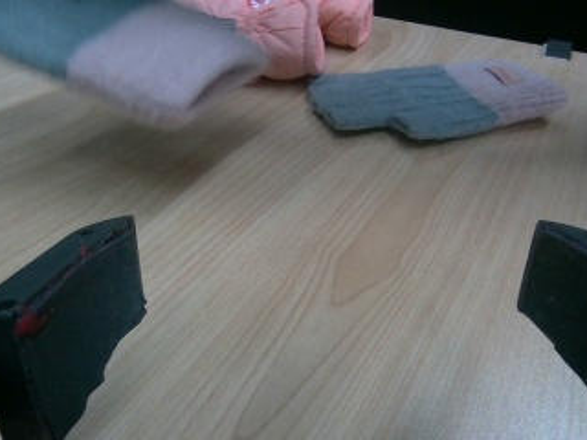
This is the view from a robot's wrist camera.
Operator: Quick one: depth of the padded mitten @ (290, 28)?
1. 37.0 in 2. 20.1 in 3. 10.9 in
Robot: 3
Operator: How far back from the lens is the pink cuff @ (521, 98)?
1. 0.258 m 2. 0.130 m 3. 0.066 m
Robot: 1
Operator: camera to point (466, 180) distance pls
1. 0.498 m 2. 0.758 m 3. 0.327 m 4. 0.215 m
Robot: 4
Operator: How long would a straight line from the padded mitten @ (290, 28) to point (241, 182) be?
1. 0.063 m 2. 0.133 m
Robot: 2
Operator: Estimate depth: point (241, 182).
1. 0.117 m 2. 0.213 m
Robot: 2
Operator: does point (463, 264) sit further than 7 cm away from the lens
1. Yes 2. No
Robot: 1
